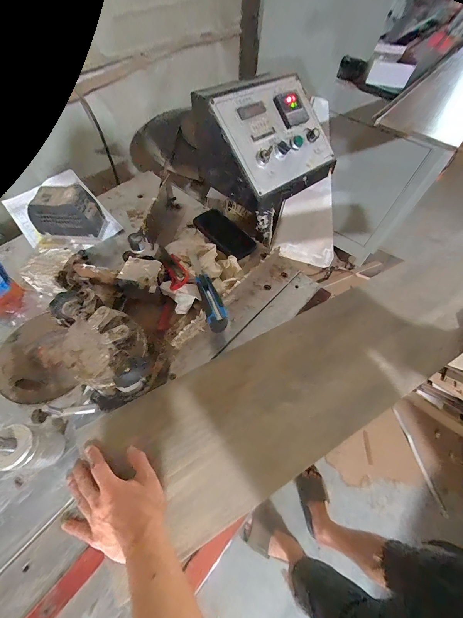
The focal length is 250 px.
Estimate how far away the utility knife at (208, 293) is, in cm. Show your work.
Edges: (194, 253), (217, 333)
Physical size parallel to the image plane: about 17.6 cm
Size in the image = sqrt((217 - 194)^2 + (333 - 253)^2) = 83 px
Depth = focal length * physical size / size in the image = 250 * 17.6 / 83 = 53.0 cm
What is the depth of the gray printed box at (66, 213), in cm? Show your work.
Edges: (27, 213), (103, 213)
Physical size parallel to the image plane: about 18.9 cm
Size in the image = 103 - 27 = 76 px
Depth = focal length * physical size / size in the image = 250 * 18.9 / 76 = 62.2 cm
